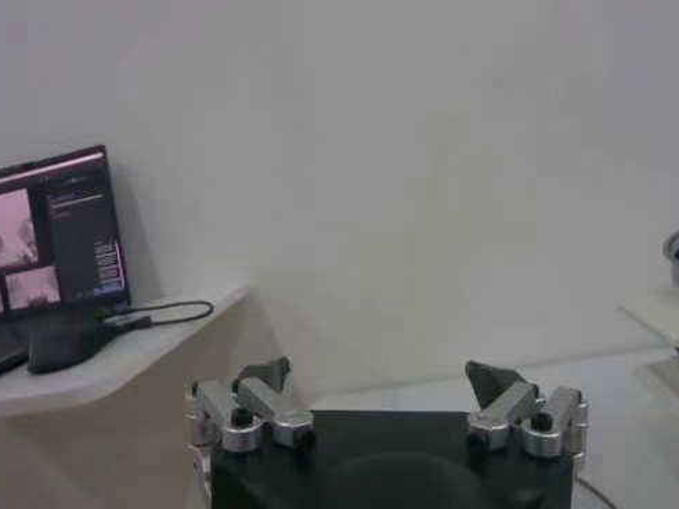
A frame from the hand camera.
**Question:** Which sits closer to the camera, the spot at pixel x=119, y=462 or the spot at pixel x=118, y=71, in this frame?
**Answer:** Pretty sure it's the spot at pixel x=118, y=71.

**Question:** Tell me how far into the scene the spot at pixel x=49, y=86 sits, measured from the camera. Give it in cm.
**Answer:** 74.7 centimeters or so.

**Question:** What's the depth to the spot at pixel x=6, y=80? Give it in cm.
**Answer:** Its depth is about 76.3 centimeters.

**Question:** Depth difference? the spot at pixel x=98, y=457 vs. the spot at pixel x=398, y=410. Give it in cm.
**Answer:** It's 22.7 centimeters deeper.

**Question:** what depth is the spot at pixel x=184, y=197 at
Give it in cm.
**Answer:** 72.7 centimeters from the camera.

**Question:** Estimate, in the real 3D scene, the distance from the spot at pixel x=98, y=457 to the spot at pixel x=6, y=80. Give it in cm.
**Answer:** Best guess: 67.0 centimeters.

